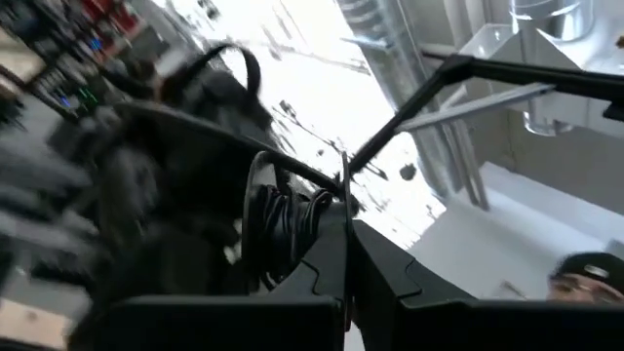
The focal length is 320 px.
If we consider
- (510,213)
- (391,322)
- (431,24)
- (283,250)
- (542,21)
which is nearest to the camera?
(391,322)

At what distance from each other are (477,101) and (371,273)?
675mm

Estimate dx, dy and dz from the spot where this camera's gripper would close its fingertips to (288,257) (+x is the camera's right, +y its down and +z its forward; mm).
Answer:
(-20, 11, 9)

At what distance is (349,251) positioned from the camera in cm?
8.6

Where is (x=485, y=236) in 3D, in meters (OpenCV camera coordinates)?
(1.743, 0.594, 3.193)

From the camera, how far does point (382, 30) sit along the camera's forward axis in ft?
8.488

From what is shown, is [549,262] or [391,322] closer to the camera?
[391,322]

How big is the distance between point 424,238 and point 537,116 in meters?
1.997

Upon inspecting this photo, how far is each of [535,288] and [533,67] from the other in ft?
9.401

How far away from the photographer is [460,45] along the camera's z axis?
2.360 metres

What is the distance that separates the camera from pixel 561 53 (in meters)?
1.426

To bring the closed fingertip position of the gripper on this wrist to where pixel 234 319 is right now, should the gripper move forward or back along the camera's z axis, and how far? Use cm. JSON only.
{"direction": "back", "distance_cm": 7.5}

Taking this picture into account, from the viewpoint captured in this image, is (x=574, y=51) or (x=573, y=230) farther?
(x=573, y=230)

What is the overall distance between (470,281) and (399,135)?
9.412ft

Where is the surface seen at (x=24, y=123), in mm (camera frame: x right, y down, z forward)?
(-2452, -465, 2649)

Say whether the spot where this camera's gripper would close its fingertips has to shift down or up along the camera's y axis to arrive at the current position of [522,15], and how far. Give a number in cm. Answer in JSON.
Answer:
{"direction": "up", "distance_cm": 76.7}

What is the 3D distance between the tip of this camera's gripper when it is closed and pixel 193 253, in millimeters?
77

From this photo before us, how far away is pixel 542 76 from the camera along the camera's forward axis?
570mm

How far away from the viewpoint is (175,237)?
0.146 metres

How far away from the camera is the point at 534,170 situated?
308.3cm

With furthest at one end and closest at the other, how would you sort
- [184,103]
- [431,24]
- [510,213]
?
[510,213] → [431,24] → [184,103]

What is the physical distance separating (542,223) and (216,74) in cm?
358.0

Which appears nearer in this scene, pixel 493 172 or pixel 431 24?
pixel 431 24

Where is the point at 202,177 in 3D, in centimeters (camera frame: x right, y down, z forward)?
(-6.2, 0.0, 17.5)

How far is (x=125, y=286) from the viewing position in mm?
124

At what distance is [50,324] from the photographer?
0.634m

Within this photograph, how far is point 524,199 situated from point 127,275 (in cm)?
376.9
